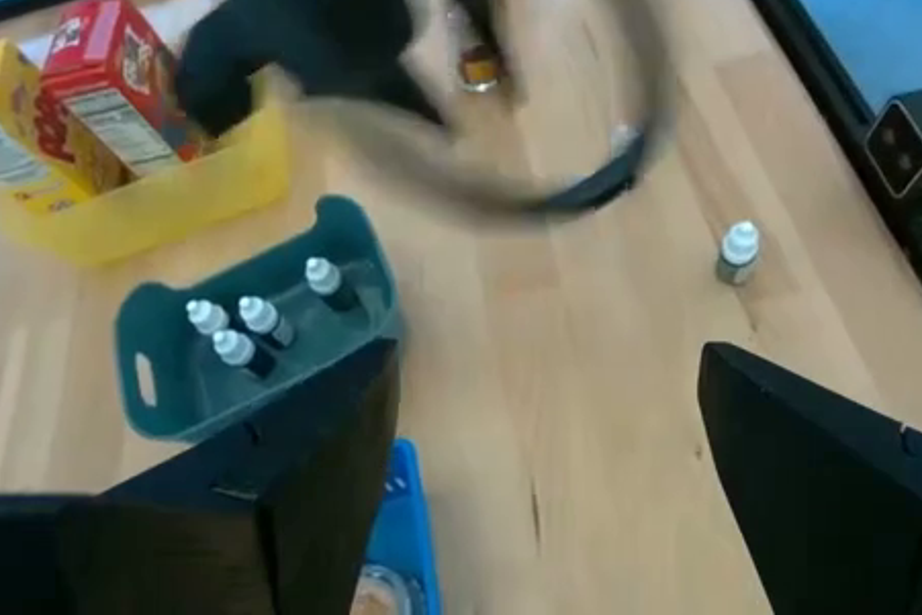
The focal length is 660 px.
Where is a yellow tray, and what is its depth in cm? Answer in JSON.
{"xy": [146, 215], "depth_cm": 43.6}
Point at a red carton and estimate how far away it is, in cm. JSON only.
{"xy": [109, 62], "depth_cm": 38.8}
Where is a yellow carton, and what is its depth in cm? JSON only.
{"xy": [1, 123], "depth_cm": 38.8}
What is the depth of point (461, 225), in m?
0.43
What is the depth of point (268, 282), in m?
0.41
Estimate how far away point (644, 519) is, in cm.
32.6
